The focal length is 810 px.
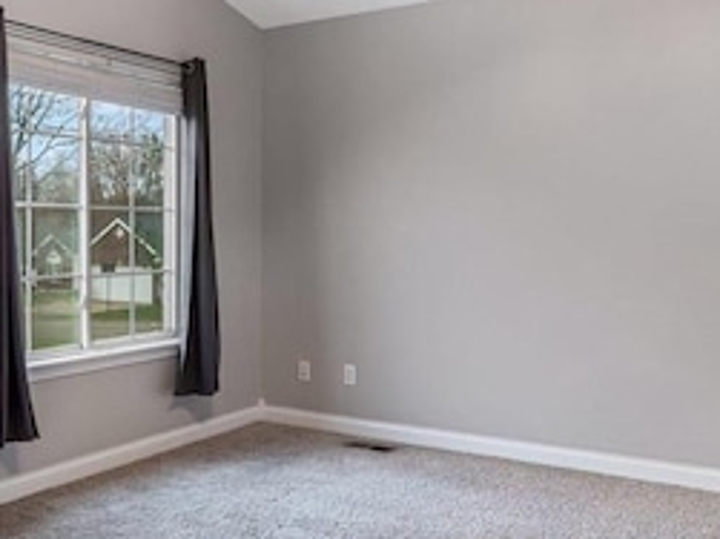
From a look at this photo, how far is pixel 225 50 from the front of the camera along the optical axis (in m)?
4.70

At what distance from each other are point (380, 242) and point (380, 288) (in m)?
0.26

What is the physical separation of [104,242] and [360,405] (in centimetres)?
177

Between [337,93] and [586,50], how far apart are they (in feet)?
4.61

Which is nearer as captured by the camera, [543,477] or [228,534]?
[228,534]

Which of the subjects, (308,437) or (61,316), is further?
(308,437)

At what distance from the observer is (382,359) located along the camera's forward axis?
4.73m

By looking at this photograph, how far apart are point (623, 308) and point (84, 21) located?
116 inches

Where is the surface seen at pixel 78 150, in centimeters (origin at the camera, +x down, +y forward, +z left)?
(-60, 389, 141)

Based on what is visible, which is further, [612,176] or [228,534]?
[612,176]

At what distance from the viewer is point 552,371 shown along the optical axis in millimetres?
4302

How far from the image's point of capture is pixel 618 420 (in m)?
4.18

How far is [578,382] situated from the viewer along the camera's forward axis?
425 centimetres

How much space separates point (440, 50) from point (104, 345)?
2396mm

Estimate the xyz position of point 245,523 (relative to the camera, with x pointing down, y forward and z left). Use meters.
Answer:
(1.03, 3.32, 0.49)

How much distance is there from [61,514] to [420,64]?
2945 millimetres

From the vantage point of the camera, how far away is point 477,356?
14.7ft

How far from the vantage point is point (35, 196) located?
366 centimetres

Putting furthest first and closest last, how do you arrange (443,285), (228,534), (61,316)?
1. (443,285)
2. (61,316)
3. (228,534)

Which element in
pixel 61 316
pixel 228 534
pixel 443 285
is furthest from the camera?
pixel 443 285

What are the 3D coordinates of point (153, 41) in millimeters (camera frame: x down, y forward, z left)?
(-1211, 4161, 1108)

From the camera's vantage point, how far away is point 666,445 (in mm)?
4090

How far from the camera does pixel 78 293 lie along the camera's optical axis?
391cm
